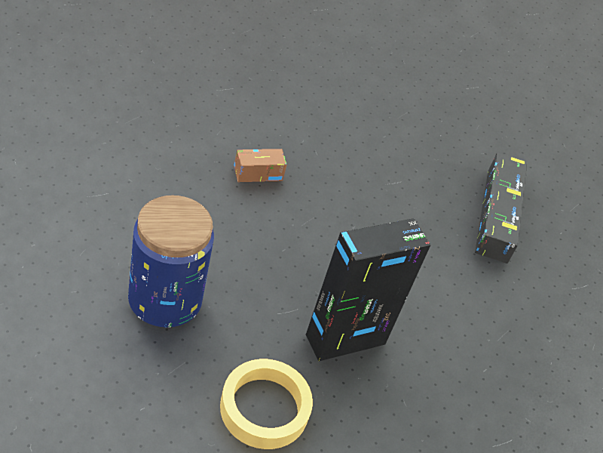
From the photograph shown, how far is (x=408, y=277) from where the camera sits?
99.9cm

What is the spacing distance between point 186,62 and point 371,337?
56.7 centimetres

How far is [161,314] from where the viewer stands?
3.382ft

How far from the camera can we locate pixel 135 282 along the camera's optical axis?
3.338 feet

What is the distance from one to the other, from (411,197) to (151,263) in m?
0.46

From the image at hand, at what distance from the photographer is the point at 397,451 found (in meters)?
1.00

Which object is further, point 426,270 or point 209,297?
point 426,270

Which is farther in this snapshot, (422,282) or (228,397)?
(422,282)

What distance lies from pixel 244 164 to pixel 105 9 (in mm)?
422

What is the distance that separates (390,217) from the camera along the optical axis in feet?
4.11

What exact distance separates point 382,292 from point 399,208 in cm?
28.7

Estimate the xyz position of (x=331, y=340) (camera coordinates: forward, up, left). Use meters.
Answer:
(1.038, -0.131, -0.034)

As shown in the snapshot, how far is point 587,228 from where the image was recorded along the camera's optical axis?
4.319 ft

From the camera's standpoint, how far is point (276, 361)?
1026 mm

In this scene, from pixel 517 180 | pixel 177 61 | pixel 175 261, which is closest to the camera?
pixel 175 261

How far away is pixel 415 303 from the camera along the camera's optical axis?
1.16 meters

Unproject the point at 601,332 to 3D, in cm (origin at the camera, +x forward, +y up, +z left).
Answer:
(118.5, -14.0, -39.7)
